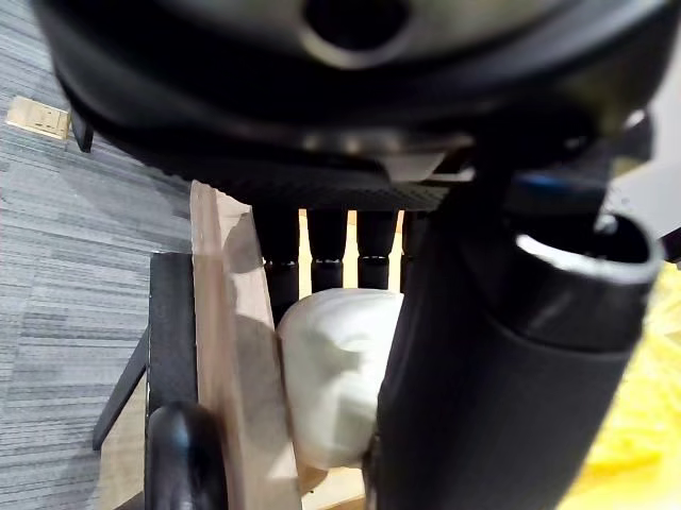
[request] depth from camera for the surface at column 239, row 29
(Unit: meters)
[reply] 0.039 m
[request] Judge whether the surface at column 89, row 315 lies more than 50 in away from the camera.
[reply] no
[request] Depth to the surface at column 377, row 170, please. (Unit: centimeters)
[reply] 5.8 cm
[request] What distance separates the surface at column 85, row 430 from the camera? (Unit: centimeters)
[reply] 61.3 cm
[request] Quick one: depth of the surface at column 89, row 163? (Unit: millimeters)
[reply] 920 mm
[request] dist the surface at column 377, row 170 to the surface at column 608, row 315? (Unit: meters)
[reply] 0.041 m
